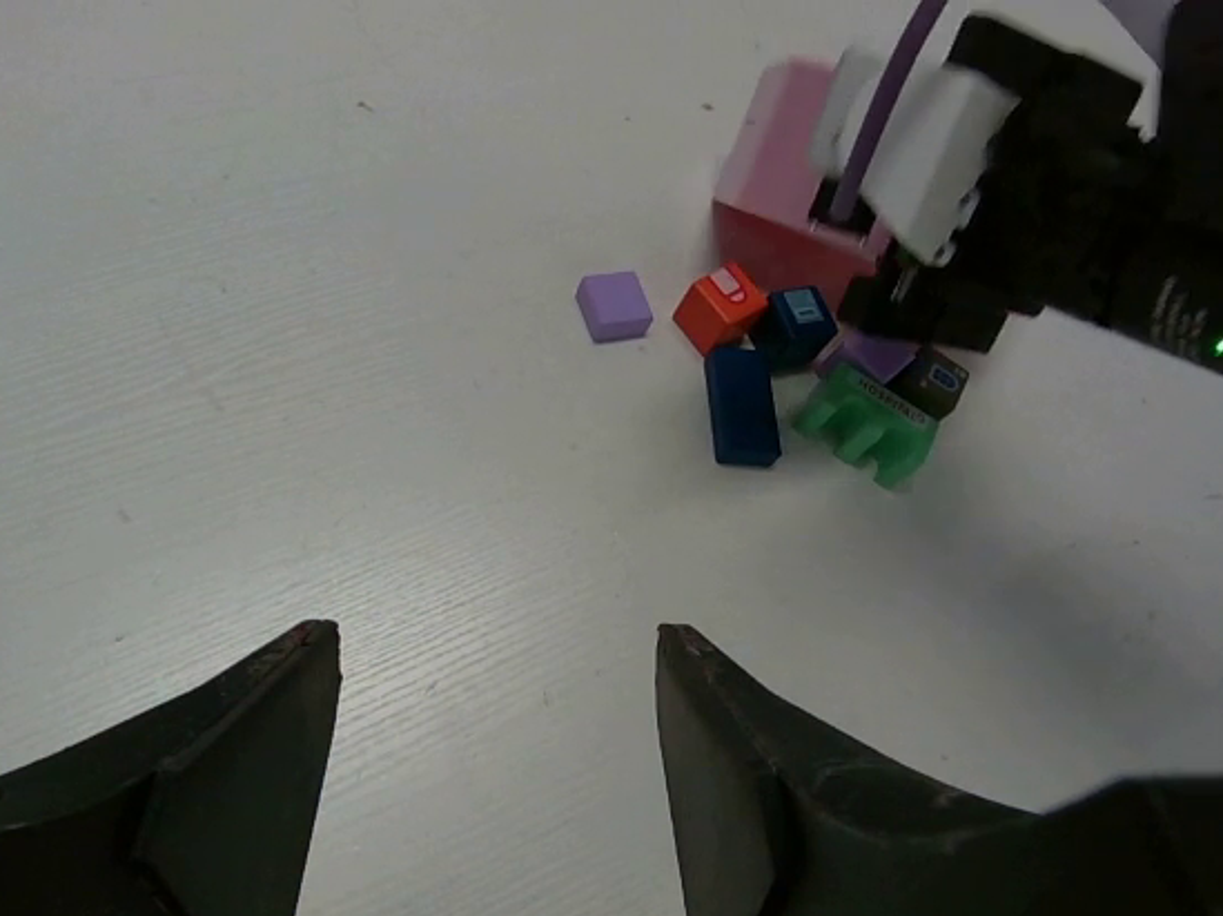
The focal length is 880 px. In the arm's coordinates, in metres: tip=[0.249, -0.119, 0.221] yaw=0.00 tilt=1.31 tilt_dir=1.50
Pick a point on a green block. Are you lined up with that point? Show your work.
Green block: at (849, 413)
Going straight down, the gripper lands at: (383, 802)
Error right in the image ≈ 0.216 m
Error up in the image ≈ 0.191 m
Image right, in the arm's axes = (cos(yaw), sin(yaw)) = (cos(0.00), sin(0.00)) = (1.000, 0.000)
Image up, in the arm's axes = (-sin(yaw), cos(yaw)) = (0.000, 1.000)
Move = error right × image right + error up × image up = 0.216 × (1.000, 0.000) + 0.191 × (0.000, 1.000) = (0.216, 0.191) m
Goal = tip + move = (0.249, -0.119) + (0.216, 0.191) = (0.465, 0.072) m
Distance to move = √(0.216² + 0.191²) = 0.288 m
Lined up (within 0.02 m)? 0.288 ≥ 0.02, so no
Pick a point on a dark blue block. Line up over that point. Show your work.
Dark blue block: at (736, 373)
Going straight down, the gripper lands at: (383, 802)
Error right in the image ≈ 0.158 m
Error up in the image ≈ 0.209 m
Image right, in the arm's axes = (cos(yaw), sin(yaw)) = (cos(0.00), sin(0.00)) = (1.000, 0.000)
Image up, in the arm's axes = (-sin(yaw), cos(yaw)) = (0.000, 1.000)
Move = error right × image right + error up × image up = 0.158 × (1.000, 0.000) + 0.209 × (0.000, 1.000) = (0.158, 0.209) m
Goal = tip + move = (0.249, -0.119) + (0.158, 0.209) = (0.407, 0.090) m
Distance to move = √(0.158² + 0.209²) = 0.262 m
Lined up before the move (within 0.02 m)? 0.262 ≥ 0.02, so no
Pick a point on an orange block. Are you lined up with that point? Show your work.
Orange block: at (722, 306)
Going straight down, the gripper lands at: (383, 802)
Error right in the image ≈ 0.147 m
Error up in the image ≈ 0.235 m
Image right, in the arm's axes = (cos(yaw), sin(yaw)) = (cos(0.00), sin(0.00)) = (1.000, 0.000)
Image up, in the arm's axes = (-sin(yaw), cos(yaw)) = (0.000, 1.000)
Move = error right × image right + error up × image up = 0.147 × (1.000, 0.000) + 0.235 × (0.000, 1.000) = (0.147, 0.235) m
Goal = tip + move = (0.249, -0.119) + (0.147, 0.235) = (0.396, 0.116) m
Distance to move = √(0.147² + 0.235²) = 0.277 m
Lined up (within 0.02 m)? 0.277 ≥ 0.02, so no
